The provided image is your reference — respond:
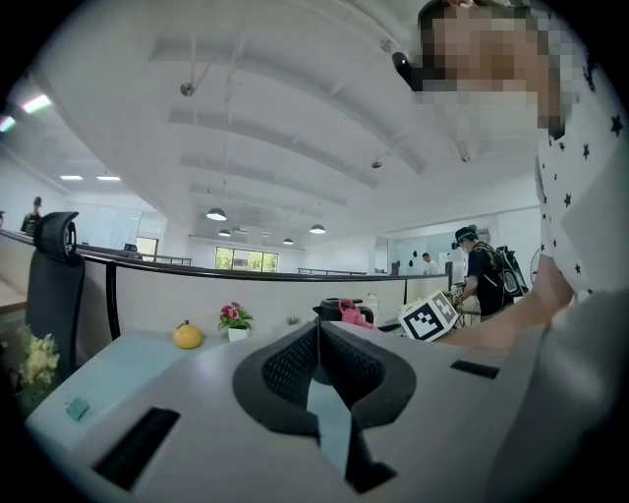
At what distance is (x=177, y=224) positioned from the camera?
399.0cm

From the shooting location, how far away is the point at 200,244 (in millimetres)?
4909

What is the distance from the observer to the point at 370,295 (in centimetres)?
74.4

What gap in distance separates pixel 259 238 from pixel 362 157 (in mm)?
4458

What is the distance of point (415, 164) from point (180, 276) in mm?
4328

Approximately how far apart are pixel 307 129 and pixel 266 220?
4057mm

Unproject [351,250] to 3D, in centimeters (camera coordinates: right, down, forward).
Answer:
(124.4, -0.4, 507.2)

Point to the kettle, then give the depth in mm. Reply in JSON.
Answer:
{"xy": [333, 311], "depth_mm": 342}

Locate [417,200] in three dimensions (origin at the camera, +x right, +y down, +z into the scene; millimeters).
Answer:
(2648, -1287, 3332)

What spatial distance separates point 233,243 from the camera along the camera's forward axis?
5.227m

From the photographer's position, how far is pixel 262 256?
565.5 centimetres

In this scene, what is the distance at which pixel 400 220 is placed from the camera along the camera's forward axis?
372.2 centimetres

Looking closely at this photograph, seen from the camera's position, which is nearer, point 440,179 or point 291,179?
point 440,179

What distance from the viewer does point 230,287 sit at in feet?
1.691

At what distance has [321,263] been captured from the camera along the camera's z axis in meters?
5.791

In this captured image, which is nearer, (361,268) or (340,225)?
(361,268)

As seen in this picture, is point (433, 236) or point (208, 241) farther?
point (208, 241)

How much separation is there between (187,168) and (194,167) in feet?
0.992
